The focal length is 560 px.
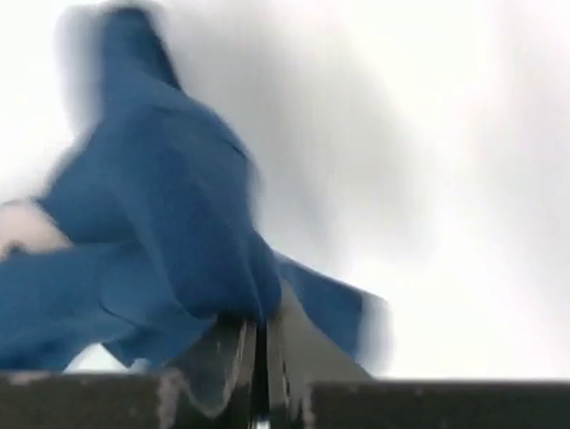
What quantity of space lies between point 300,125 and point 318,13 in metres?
0.085

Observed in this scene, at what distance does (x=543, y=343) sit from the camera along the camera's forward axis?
39.2 cm

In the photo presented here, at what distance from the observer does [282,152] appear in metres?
0.437

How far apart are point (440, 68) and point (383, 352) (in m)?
0.211

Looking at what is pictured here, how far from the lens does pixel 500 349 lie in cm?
40.0

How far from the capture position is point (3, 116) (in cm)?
49.5

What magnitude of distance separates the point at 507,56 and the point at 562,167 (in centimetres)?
8.5

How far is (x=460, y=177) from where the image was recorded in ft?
1.327

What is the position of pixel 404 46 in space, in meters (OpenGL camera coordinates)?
(0.086, 0.122, -0.411)

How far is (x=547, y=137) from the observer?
390 mm

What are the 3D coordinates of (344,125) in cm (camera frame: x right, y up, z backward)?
(4.4, 6.6, -42.4)

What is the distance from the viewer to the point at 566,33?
385 mm

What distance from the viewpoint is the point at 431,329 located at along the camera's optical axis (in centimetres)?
41.2

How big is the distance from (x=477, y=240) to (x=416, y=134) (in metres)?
0.088

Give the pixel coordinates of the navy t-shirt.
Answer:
[159,205]
